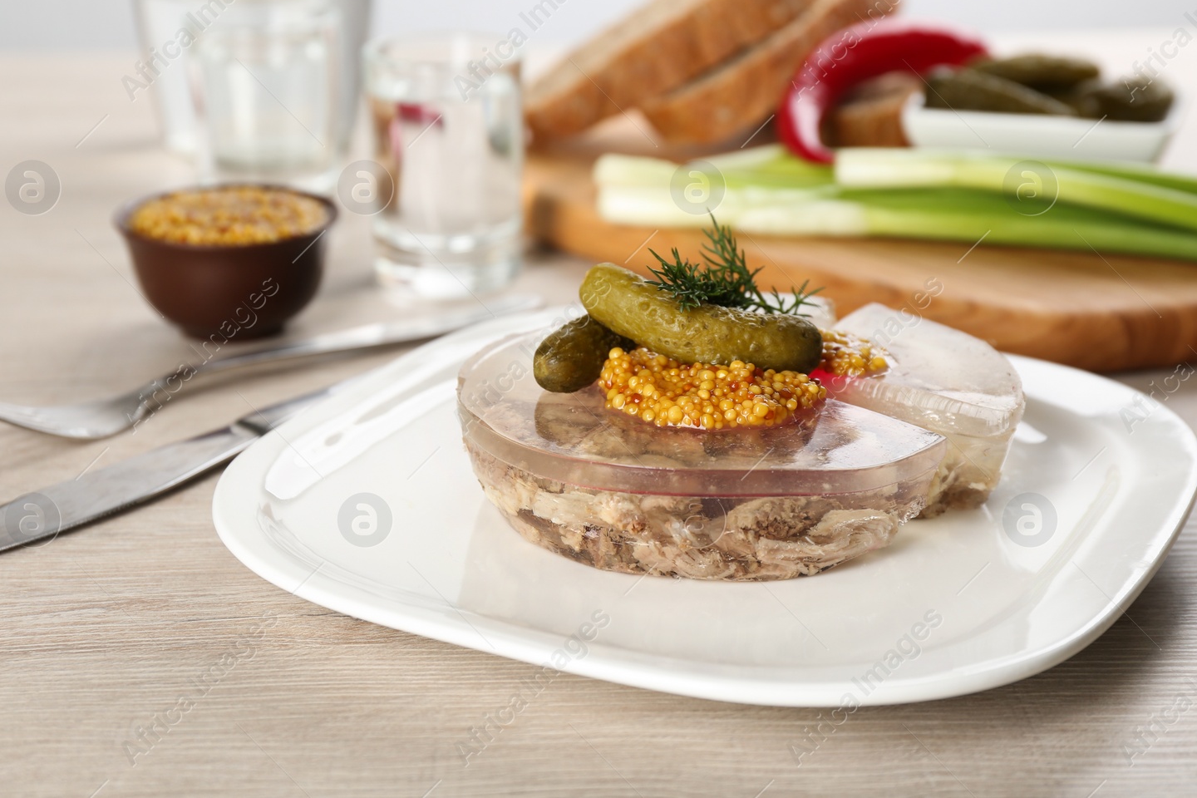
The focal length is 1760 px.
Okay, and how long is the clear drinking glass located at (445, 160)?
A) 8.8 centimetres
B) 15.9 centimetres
A
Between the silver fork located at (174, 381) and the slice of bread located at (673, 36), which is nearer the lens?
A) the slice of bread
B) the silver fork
B
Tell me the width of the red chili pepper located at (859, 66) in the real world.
2.1 centimetres
